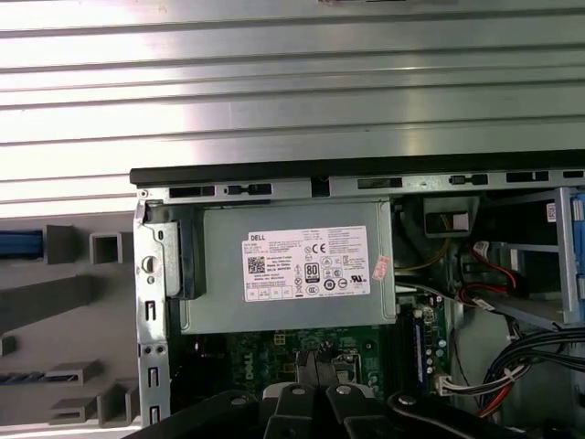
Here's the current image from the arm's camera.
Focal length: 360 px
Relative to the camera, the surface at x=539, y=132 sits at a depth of 0.388 m.
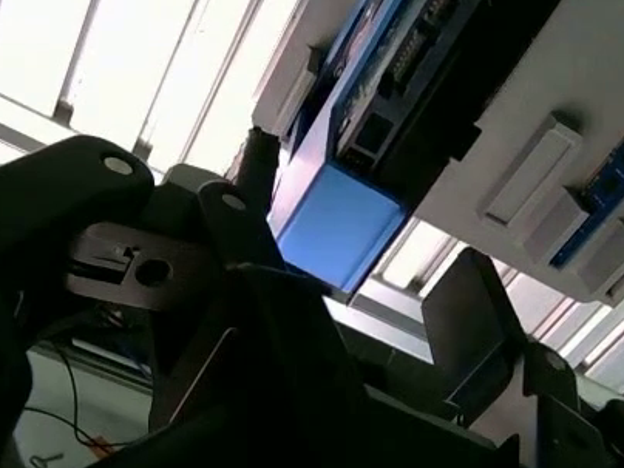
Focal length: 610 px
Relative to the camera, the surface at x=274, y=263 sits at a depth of 0.101 m.
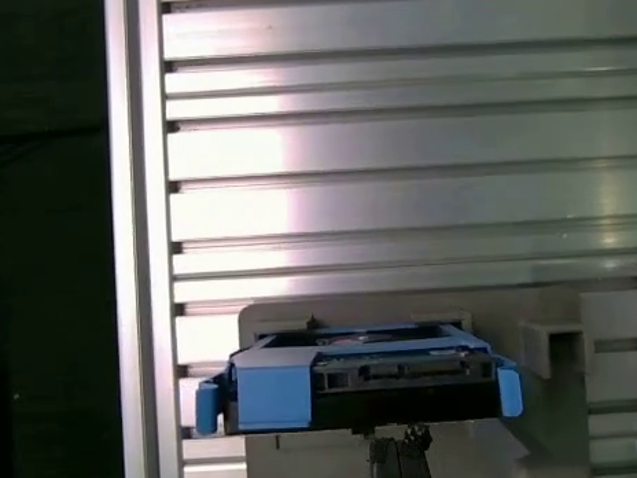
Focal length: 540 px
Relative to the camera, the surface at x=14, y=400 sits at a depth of 1.188 m.
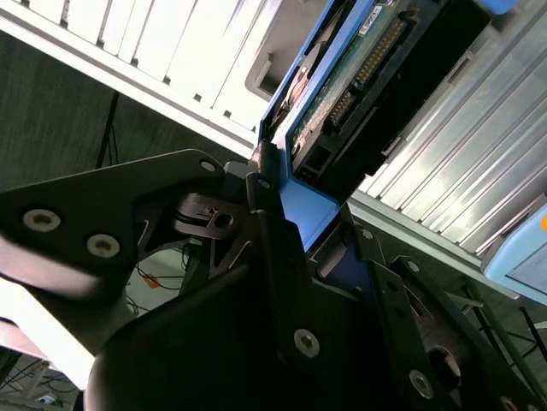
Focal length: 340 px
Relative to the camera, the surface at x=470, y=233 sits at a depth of 0.508 m.
